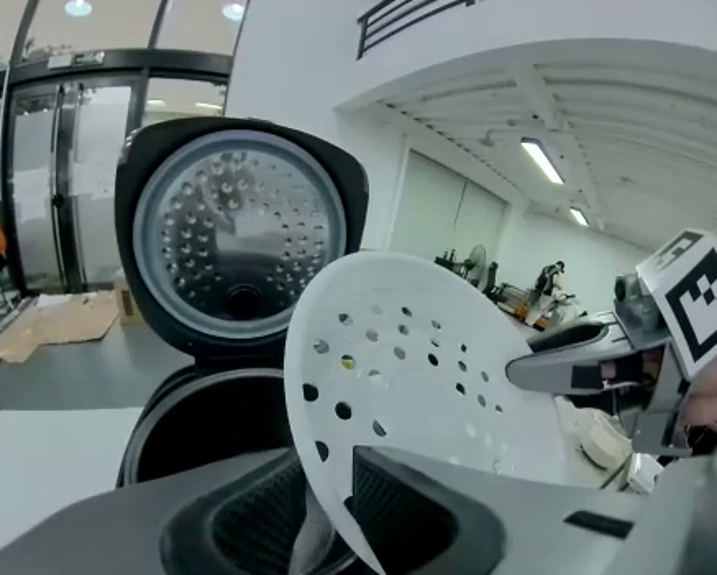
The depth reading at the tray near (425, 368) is 0.5 ft.
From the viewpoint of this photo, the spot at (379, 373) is 0.5 ft away.
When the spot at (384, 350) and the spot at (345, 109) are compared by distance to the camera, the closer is the spot at (384, 350).
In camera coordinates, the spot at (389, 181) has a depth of 11.1 ft.
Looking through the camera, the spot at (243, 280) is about 0.9 ft away.
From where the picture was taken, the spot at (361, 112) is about 9.3 ft away.
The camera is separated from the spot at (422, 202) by 12.6 ft.
